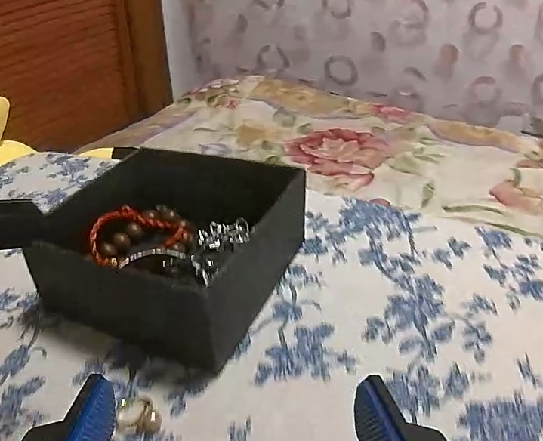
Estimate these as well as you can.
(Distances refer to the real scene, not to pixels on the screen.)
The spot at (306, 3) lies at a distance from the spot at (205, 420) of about 2.07 m.
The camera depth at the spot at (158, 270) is 0.29 m.
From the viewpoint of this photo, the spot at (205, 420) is 0.20 m away.
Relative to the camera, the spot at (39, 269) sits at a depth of 0.24 m.
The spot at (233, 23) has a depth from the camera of 2.13 m.
